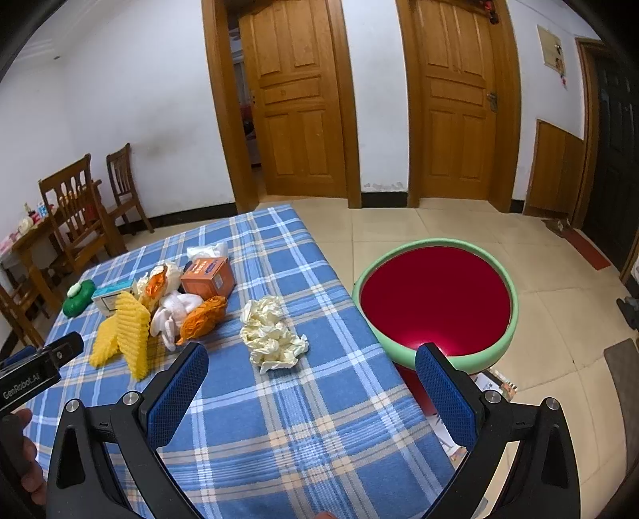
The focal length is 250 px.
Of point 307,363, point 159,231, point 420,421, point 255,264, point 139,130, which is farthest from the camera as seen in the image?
point 159,231

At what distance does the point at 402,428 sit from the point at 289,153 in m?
2.103

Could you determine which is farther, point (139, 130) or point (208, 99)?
point (139, 130)

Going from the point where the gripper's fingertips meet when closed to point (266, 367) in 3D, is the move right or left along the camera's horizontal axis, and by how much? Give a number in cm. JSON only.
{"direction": "left", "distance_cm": 4.0}

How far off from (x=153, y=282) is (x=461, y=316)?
0.504 metres

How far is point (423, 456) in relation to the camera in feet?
0.417

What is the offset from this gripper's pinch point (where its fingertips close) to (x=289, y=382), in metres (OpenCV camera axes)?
(-0.022, 0.057, 0.068)

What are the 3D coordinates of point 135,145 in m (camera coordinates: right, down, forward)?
(-1.576, -1.125, 1.542)

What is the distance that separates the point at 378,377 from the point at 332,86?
1.883 metres

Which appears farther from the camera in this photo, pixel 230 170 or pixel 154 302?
pixel 230 170

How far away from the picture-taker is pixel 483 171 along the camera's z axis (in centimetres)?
164.9

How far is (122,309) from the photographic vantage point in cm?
21.5

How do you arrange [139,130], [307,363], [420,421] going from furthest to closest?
[139,130] → [307,363] → [420,421]

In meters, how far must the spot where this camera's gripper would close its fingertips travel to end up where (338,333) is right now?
0.109

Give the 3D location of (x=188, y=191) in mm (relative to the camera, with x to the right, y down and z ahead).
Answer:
(-1079, -697, 1843)

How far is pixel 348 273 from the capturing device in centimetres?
119.7

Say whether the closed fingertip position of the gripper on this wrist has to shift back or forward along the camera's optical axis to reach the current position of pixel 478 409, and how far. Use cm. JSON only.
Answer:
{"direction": "back", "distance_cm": 7.3}

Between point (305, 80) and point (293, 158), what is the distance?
2.280ft

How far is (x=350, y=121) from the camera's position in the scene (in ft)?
4.640

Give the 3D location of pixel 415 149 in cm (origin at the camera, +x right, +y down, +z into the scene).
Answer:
(70.8, -86.4, 146.9)

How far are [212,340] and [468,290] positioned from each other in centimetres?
40.8

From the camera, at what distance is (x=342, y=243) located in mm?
1426

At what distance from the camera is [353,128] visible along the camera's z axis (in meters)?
1.437

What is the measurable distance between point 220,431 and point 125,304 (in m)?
0.170

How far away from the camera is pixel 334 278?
302 mm

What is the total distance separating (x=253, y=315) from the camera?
0.210m

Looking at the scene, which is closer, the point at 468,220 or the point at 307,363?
the point at 307,363
